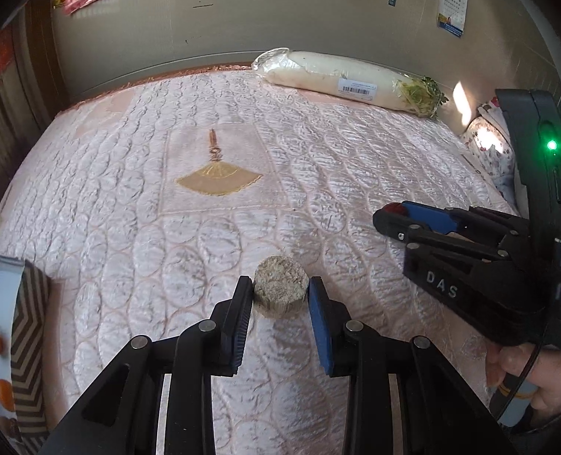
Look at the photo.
Q: What's the depth of the pale cut stub at (280, 291) in this frame?
A: 0.112 meters
Q: Checking: how far is the surface at (275, 351) from my camera right now?
A: 0.118 meters
Q: Quick one: depth of the surface at (411, 86)?
A: 0.263 meters
